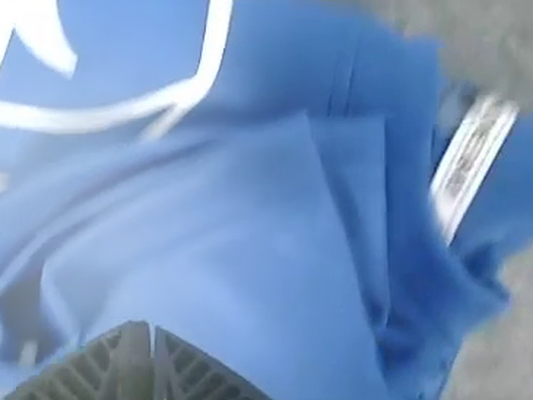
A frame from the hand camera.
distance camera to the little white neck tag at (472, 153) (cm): 17
